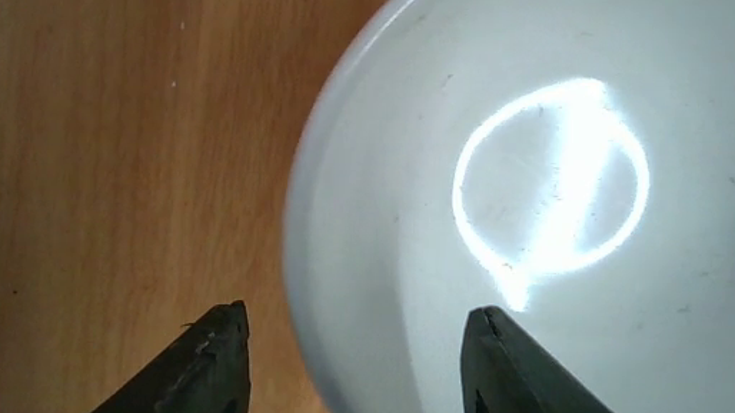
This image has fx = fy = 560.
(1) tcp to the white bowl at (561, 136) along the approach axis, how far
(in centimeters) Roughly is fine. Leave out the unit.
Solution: 5
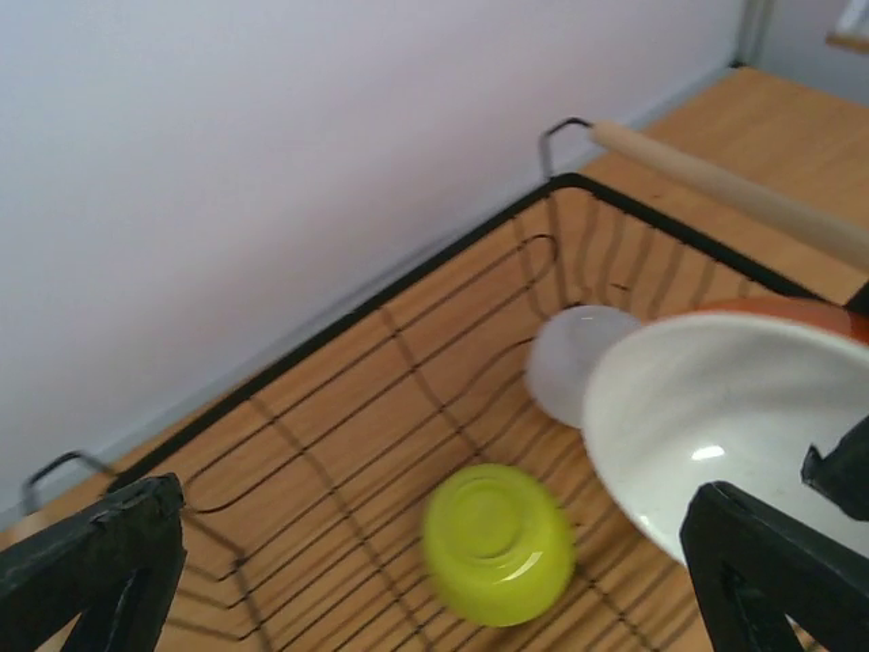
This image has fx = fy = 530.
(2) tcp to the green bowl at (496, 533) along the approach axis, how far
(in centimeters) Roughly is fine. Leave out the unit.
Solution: 19
